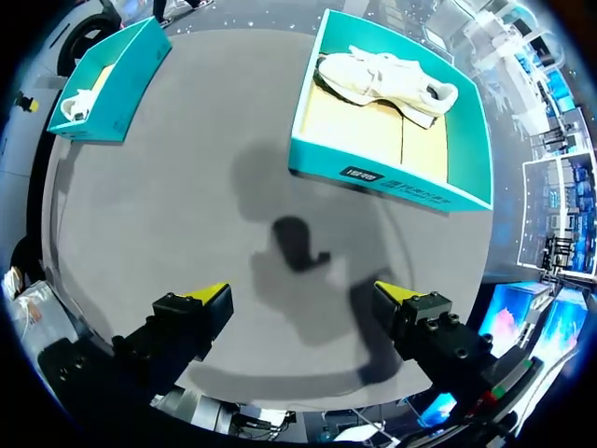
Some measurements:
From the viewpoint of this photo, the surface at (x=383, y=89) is 27.9 cm away.
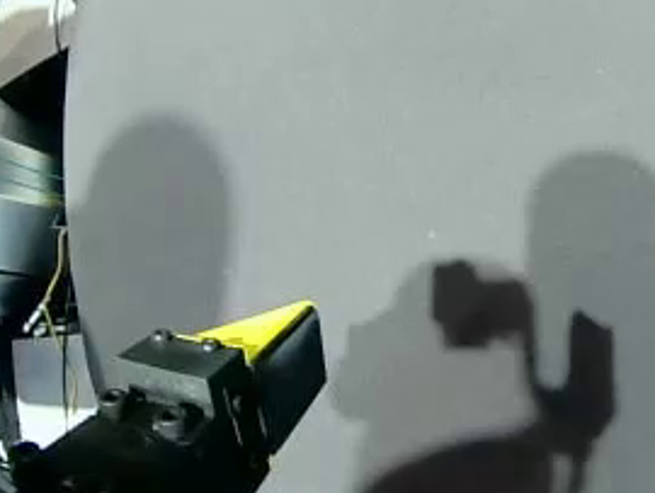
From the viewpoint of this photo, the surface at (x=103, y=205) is 33.1 cm away.
